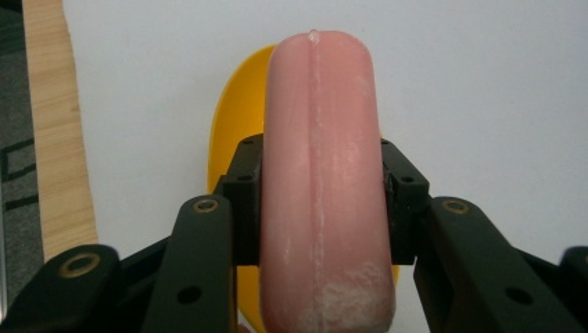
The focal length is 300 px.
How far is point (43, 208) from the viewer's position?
0.574 ft

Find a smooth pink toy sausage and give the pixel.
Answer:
(321, 188)

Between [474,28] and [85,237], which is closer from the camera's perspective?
[85,237]

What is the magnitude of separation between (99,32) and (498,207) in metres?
0.276

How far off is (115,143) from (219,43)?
0.092m

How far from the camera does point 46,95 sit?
196 mm

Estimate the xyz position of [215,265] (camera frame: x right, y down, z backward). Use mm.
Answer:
(-15, 19, -57)

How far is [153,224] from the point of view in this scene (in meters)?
0.164

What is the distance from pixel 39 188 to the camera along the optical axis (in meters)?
0.179

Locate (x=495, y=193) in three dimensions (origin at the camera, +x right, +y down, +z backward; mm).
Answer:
(117, 15, -173)

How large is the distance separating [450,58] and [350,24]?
0.072 m

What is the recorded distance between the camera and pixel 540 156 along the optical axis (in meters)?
0.181

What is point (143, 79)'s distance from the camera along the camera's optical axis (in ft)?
0.631

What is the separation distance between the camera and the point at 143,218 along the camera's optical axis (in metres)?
0.165

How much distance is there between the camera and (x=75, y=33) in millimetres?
203

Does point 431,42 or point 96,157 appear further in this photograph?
point 431,42

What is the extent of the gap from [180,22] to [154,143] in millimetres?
90
